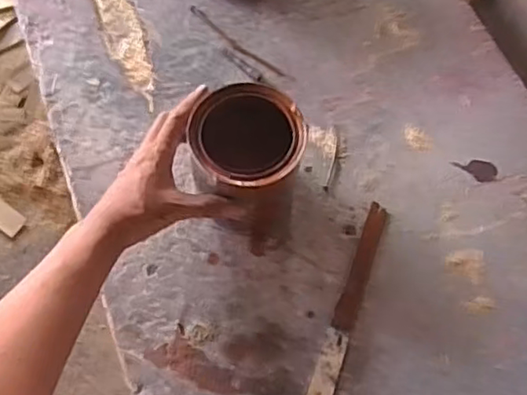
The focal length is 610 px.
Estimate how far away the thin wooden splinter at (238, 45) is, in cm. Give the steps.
Endpoints: (190, 6), (288, 79)
Physical size ≈ 15.2 cm
Size in the image = √((288 - 190)² + (79 - 6)²) = 122 px
Distance = focal length · physical size / size in the image = 610 · 15.2 / 122 = 76.0 cm
